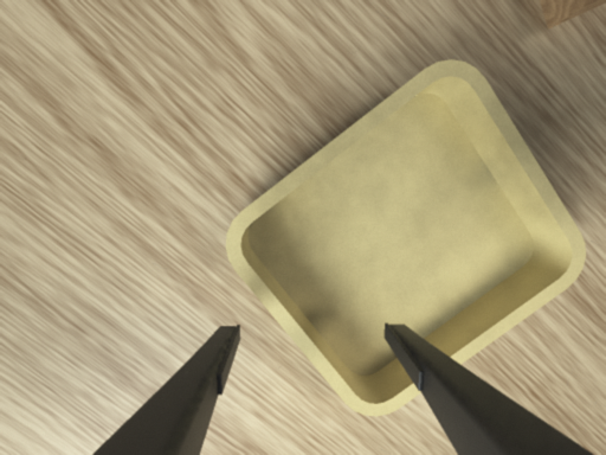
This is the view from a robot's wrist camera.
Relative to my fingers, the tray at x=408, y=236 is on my right.
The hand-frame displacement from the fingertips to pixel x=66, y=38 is 0.108 meters left, 0.124 meters up and 0.032 meters forward.
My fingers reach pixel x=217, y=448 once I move 0.050 meters left, 0.083 meters down and 0.034 meters forward.
